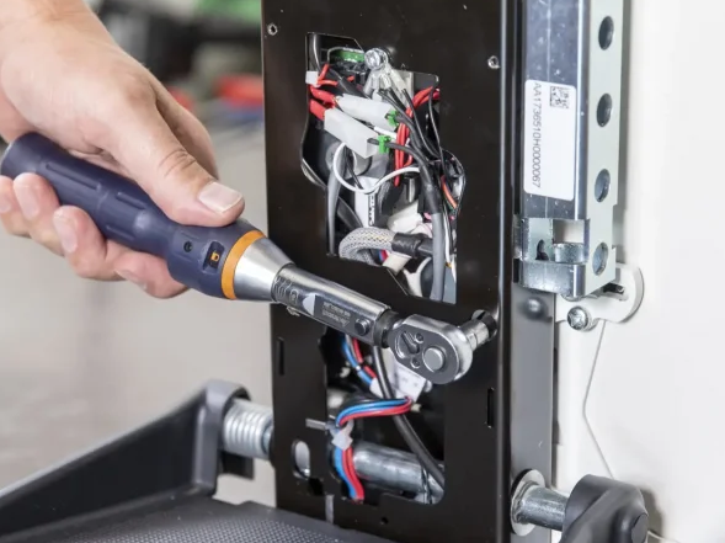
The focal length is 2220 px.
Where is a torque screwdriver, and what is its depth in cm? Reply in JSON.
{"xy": [243, 262], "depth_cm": 120.9}
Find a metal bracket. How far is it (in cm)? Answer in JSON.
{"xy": [572, 102], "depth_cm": 110.9}
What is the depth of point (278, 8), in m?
1.199
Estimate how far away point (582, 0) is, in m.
1.092
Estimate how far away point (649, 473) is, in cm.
119.9
